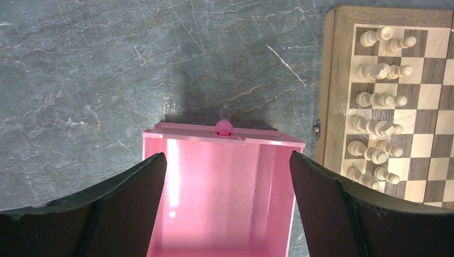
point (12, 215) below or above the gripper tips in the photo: below
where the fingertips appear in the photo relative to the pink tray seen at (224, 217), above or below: above
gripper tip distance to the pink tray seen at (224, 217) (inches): 7
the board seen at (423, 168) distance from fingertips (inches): 11
